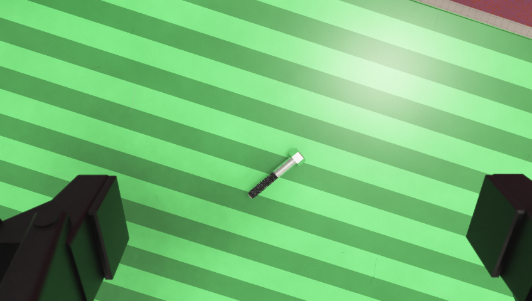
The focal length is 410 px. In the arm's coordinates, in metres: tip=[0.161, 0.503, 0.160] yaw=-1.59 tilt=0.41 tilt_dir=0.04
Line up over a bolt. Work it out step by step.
Bolt: pixel (278, 172)
Going straight down, the gripper lands at: (280, 138)
Offset right in the image ≈ -0.001 m
Offset up in the image ≈ -0.029 m
Image right, in the arm's axes = (cos(yaw), sin(yaw)) = (cos(-1.59), sin(-1.59)) = (-0.019, -1.000)
Image up, in the arm's axes = (-sin(yaw), cos(yaw)) = (1.000, -0.019)
Move = offset right × image right + offset up × image up = -0.001 × (-0.019, -1.000) + (-0.029) × (1.000, -0.019) = (-0.029, 0.002) m
New position = tip + move = (0.161, 0.503) + (-0.029, 0.002) = (0.132, 0.505) m
Length of the move = √((-0.029)² + 0.002²) = 0.029 m
Lined up already (within 0.02 m)? 0.029 ≥ 0.02, so no
